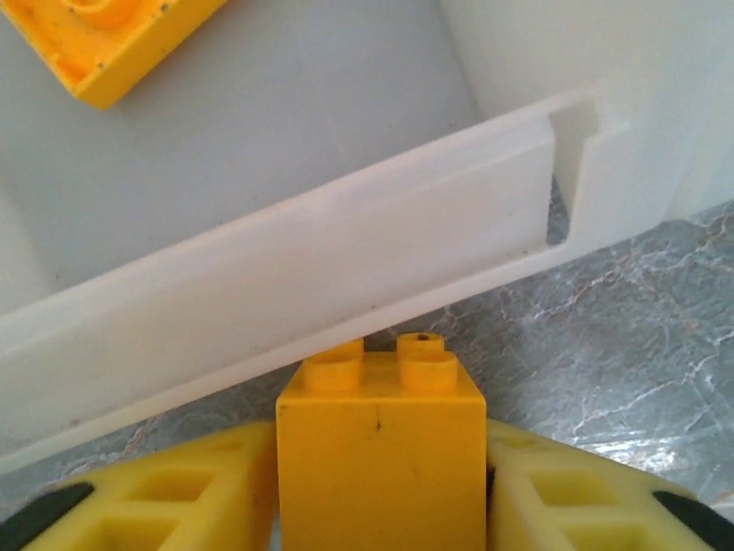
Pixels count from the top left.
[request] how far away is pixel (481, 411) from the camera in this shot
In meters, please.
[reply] 0.07 meters.
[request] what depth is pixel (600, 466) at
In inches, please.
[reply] 3 inches.
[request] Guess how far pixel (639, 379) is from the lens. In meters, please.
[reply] 0.10 meters.
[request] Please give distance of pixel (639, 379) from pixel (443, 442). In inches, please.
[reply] 2 inches.
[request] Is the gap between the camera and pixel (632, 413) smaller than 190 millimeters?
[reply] Yes.
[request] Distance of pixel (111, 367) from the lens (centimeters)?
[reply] 6 centimeters.
